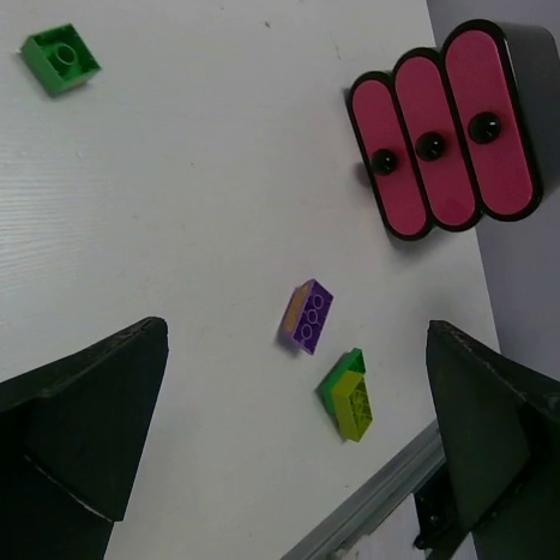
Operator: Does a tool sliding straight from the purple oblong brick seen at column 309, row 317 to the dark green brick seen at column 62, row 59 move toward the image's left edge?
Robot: yes
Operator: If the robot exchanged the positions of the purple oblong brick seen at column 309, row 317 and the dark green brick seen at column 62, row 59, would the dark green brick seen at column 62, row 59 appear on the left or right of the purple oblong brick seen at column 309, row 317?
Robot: right
